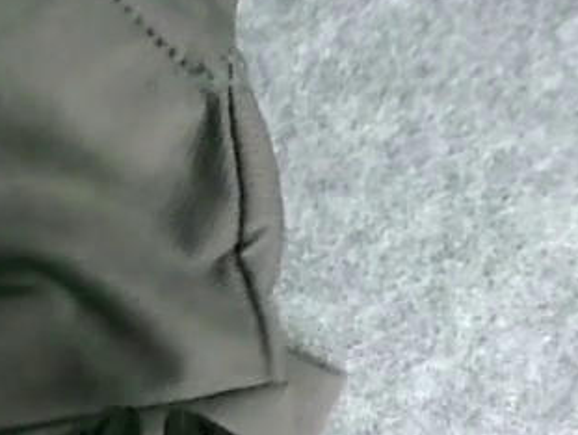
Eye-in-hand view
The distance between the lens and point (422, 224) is 16.7 cm.
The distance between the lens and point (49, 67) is 13.9 cm.
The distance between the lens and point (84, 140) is 14.1 cm.
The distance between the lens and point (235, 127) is 14.8 cm.
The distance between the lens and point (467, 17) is 16.6 cm.
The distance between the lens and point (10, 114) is 13.8 cm.
